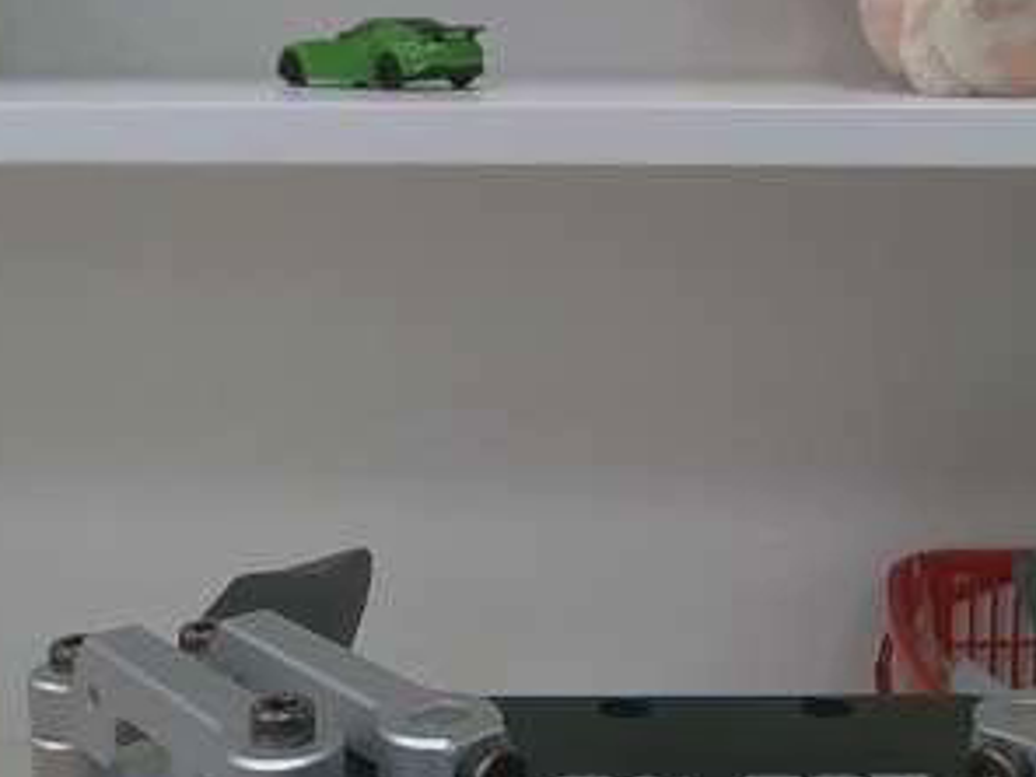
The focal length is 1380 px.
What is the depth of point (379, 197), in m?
0.654
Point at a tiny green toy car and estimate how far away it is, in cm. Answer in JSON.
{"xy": [383, 50], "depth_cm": 47.0}
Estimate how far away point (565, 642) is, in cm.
69.3
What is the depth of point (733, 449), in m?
0.672
